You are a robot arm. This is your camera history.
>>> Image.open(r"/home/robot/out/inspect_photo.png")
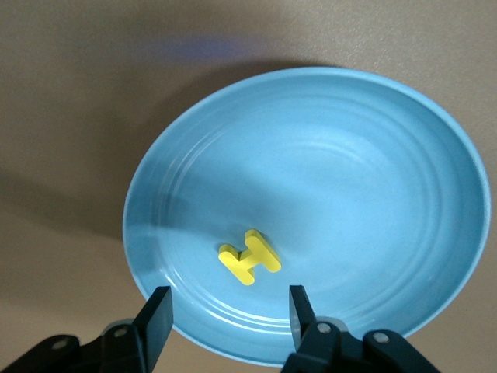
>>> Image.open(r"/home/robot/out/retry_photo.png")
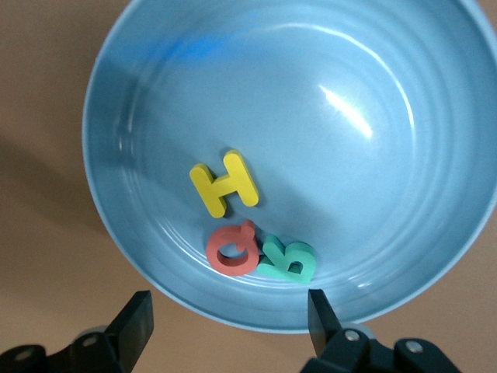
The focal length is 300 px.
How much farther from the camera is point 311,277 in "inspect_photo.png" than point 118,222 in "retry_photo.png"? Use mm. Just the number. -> 37
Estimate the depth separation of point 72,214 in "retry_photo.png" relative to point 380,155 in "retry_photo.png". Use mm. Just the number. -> 32
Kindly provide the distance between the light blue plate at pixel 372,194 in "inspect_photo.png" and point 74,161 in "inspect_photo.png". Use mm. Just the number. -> 170
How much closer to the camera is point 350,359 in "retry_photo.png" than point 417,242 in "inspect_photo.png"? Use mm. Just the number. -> 87
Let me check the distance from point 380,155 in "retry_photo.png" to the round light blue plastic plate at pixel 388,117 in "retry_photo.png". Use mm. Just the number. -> 20
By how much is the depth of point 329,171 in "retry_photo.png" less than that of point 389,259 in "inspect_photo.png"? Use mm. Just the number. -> 31
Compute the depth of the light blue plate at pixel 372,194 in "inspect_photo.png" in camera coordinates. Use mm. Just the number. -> 172
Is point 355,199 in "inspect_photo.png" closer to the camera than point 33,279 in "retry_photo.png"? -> Yes.
